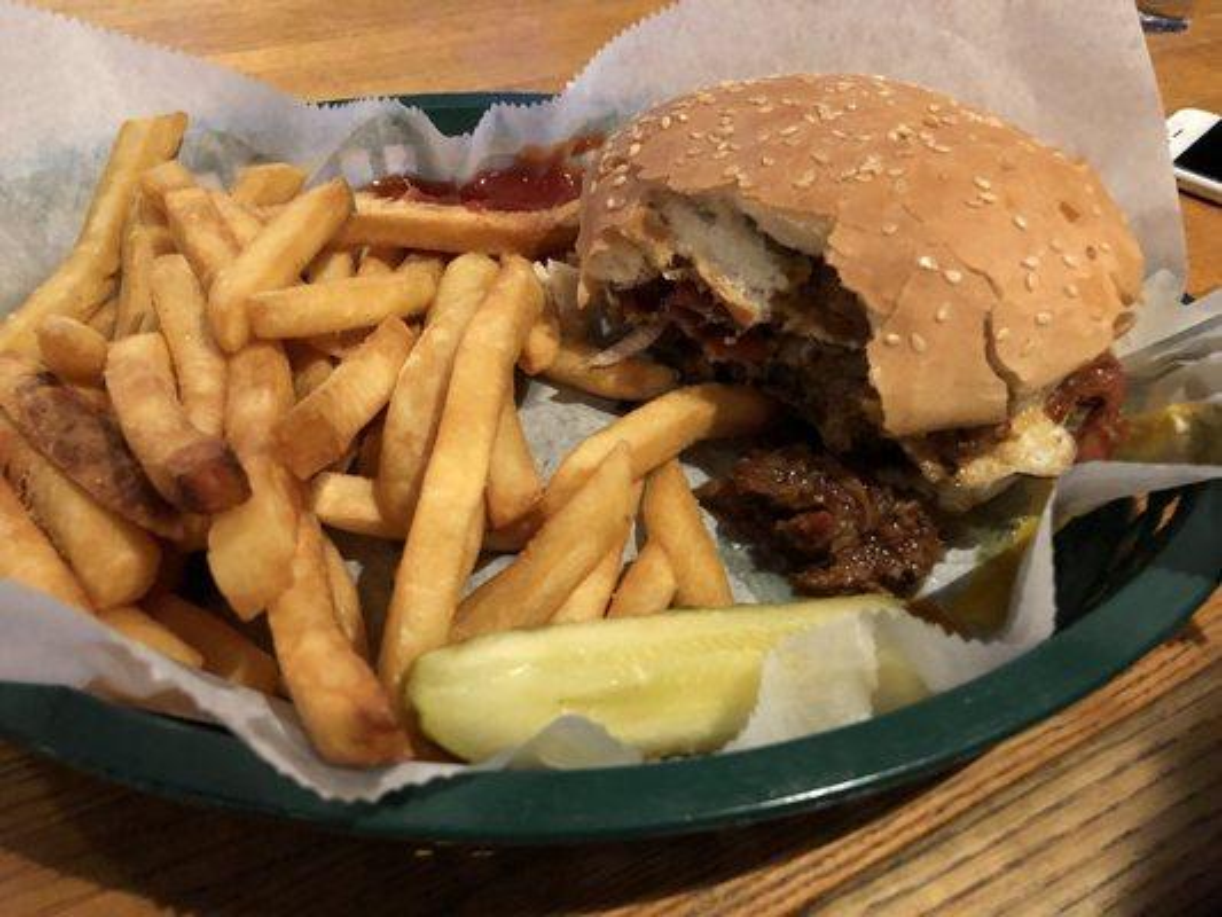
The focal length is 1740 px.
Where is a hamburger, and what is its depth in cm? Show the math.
Location: (867, 301)
Edges: (611, 140), (1101, 457)
Size in the image = √((1101 - 611)² + (457 - 140)²) = 584 px
Real size ≈ 12.7 cm
Depth = focal length · real size / size in the image = 1740 · 12.7 / 584 = 37.8 cm
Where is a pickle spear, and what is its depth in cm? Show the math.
Location: (613, 675)
Edges: (411, 707), (902, 606)
Size in the image = √((902 - 411)² + (707 - 606)²) = 501 px
Real size ≈ 9.1 cm
Depth = focal length · real size / size in the image = 1740 · 9.1 / 501 = 31.6 cm
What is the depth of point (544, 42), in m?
0.600
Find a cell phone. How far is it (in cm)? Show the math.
Location: (1197, 152)
Edges: (1188, 108), (1207, 198)
Size in the image = √((1207 - 1188)² + (198 - 108)²) = 92 px
Real size ≈ 2.7 cm
Depth = focal length · real size / size in the image = 1740 · 2.7 / 92 = 51.1 cm
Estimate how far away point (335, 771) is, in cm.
29.5
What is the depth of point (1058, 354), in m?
0.364
